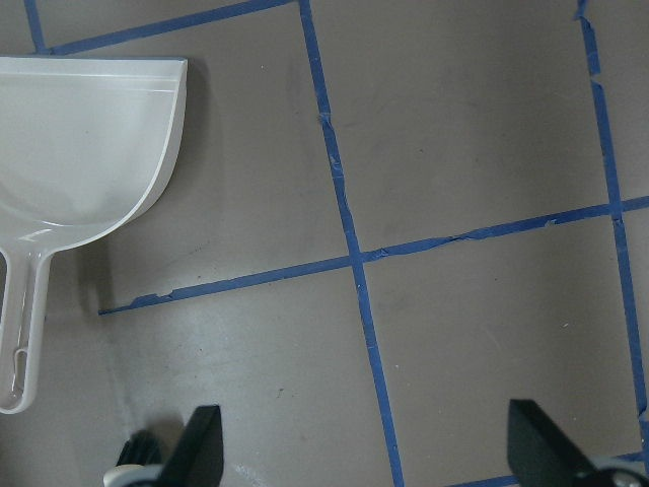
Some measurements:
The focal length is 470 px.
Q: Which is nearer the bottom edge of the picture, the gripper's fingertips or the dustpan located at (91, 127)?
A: The gripper's fingertips.
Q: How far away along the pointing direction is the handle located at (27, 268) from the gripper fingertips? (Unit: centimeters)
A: 22.9 cm.
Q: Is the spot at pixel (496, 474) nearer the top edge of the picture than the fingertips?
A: No.
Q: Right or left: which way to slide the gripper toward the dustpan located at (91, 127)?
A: Left.
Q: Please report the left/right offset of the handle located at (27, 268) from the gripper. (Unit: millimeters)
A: 259 mm to the left.
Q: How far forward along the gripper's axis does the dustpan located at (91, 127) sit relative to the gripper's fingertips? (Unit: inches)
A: 11.3 in.
